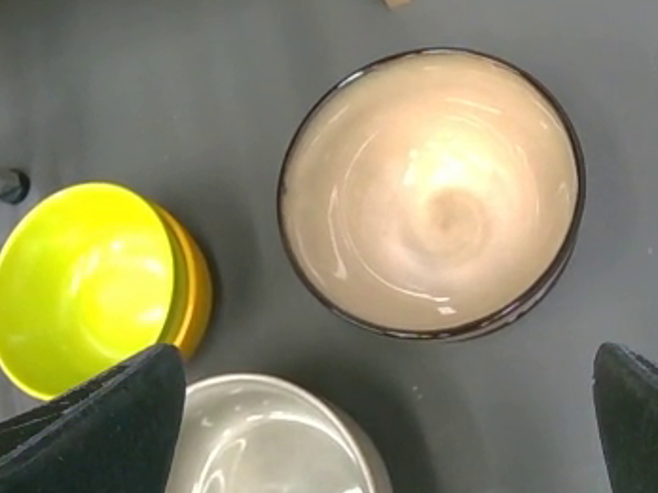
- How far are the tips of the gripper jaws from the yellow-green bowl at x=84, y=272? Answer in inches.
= 13
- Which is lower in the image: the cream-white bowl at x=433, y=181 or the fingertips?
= the fingertips
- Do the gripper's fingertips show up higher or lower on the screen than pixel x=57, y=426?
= higher
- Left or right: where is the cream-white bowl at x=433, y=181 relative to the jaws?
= right
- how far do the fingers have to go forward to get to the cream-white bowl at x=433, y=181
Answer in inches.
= 7
